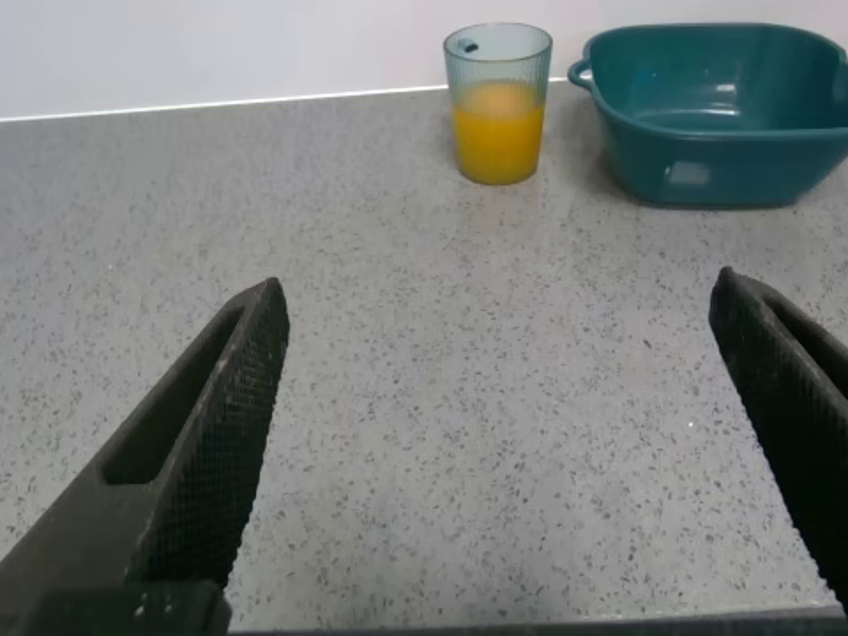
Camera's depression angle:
44 degrees
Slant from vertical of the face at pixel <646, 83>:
20 degrees
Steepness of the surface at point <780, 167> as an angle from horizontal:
66 degrees
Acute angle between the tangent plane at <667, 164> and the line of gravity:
24 degrees
